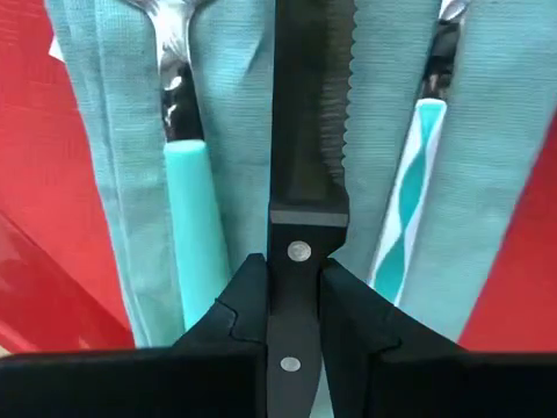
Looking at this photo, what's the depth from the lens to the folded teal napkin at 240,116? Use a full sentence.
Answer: Judging by eye, the folded teal napkin at 240,116 is 9.7 cm from the camera.
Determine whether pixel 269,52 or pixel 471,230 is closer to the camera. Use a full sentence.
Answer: Measured from the camera, the closer of pixel 269,52 and pixel 471,230 is pixel 269,52.
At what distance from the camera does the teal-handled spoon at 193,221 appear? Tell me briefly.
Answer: The depth of the teal-handled spoon at 193,221 is 10.3 cm.
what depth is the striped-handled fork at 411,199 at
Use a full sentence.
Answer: The photo places the striped-handled fork at 411,199 at a depth of 10.7 cm.
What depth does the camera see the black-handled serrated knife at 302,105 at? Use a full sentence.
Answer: The z-distance from the camera to the black-handled serrated knife at 302,105 is 9.0 cm.
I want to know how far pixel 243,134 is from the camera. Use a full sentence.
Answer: In this image, the depth of pixel 243,134 is roughly 10.0 cm.
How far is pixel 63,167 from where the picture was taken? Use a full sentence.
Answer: In this image, the depth of pixel 63,167 is roughly 10.8 cm.
